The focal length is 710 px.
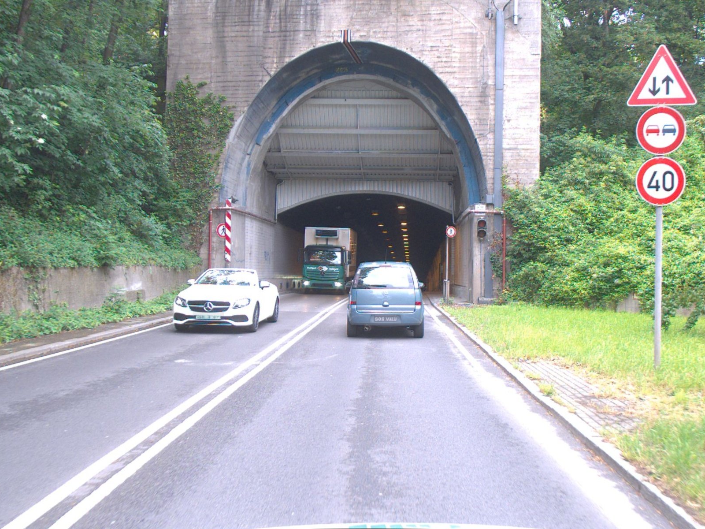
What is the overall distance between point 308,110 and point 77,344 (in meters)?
22.5

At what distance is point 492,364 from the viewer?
37.2ft

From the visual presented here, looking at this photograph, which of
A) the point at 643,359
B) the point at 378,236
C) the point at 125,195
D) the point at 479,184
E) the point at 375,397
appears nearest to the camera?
the point at 375,397

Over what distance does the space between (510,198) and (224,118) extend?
12.2 meters

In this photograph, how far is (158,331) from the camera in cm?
1602

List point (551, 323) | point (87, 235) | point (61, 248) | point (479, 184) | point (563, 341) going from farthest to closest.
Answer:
point (479, 184) > point (87, 235) > point (61, 248) > point (551, 323) > point (563, 341)

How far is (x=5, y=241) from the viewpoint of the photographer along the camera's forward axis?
51.4ft

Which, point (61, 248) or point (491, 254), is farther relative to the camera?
point (491, 254)

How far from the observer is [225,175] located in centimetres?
3029

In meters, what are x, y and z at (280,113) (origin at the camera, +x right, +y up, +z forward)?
(-3.26, 6.53, 32.37)

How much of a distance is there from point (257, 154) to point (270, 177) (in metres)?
5.28

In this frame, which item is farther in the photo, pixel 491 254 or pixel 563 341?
pixel 491 254

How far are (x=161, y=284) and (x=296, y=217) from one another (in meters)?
19.4

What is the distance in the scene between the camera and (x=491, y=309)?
22746 mm

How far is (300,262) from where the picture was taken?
47.9 m

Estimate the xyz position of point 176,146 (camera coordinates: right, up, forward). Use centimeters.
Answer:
(-748, 477, 3032)

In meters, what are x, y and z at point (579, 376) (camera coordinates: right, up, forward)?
(3.08, -1.45, 9.60)

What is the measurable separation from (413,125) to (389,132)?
3.90ft

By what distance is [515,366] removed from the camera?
10395 mm

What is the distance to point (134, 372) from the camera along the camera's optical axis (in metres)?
10.1

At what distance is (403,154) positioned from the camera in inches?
1378

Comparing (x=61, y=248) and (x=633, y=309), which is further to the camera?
(x=633, y=309)

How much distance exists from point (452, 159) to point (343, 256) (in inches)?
334
